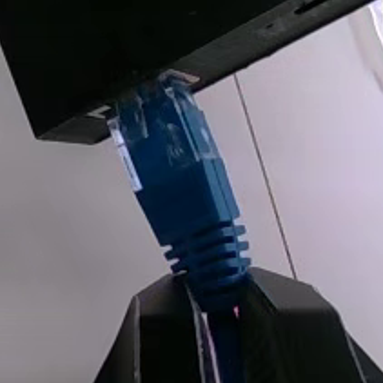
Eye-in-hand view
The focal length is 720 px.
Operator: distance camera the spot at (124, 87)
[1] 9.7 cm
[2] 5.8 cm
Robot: [1] 9.7 cm
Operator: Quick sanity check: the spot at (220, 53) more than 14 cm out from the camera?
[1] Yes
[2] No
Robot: [2] No
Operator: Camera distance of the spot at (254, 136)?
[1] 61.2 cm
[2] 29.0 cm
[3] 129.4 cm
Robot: [2] 29.0 cm
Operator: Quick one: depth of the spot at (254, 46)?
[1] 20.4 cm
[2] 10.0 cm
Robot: [2] 10.0 cm
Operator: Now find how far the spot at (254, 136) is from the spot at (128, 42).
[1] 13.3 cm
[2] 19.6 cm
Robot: [2] 19.6 cm
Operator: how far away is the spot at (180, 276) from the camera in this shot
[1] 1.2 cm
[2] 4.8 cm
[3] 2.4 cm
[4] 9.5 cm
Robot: [4] 9.5 cm
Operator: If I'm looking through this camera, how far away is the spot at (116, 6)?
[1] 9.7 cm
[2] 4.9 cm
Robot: [1] 9.7 cm
